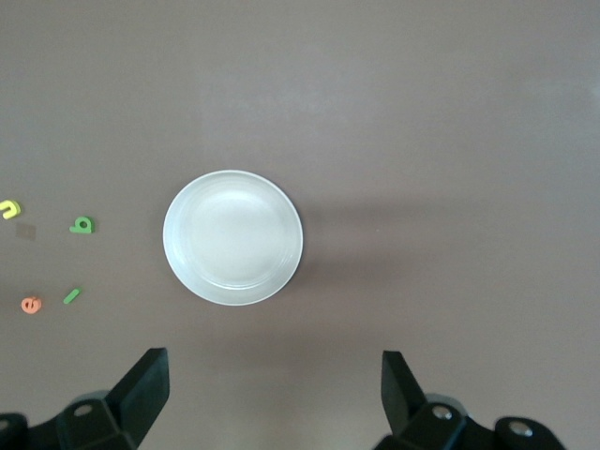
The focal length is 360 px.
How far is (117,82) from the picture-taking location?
1.632 feet

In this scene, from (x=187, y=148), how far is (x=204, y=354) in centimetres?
32.4

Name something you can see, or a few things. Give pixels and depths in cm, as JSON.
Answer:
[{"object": "beige plate", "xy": [232, 238], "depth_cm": 53.7}]

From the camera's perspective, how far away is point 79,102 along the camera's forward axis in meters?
0.504

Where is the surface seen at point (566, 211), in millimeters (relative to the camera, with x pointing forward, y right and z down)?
(528, 388, -22)

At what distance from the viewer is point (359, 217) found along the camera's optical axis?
533 millimetres

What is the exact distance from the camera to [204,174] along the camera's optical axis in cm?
52.2

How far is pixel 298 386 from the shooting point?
589mm

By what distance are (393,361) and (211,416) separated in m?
0.571

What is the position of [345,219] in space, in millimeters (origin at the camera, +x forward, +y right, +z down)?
(533, 63, -10)

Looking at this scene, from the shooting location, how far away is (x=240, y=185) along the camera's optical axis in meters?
0.518

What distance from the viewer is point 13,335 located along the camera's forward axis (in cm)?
57.7

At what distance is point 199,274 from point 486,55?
50.7 cm

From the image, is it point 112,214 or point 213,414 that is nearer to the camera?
point 112,214

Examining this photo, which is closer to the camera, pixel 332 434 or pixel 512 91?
pixel 512 91

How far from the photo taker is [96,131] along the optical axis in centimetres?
51.1

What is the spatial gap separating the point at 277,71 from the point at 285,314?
1.166 feet

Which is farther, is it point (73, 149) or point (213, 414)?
point (213, 414)
